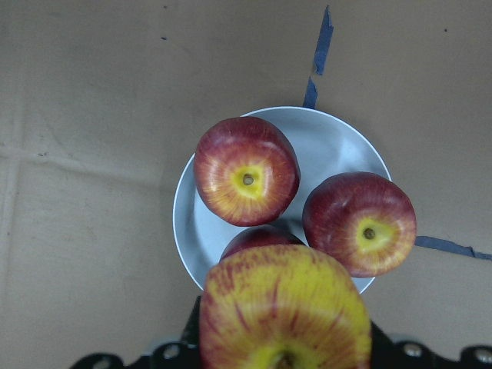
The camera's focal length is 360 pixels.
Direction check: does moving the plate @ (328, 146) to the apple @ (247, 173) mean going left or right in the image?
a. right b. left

b.

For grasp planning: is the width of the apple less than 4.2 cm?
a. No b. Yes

a.

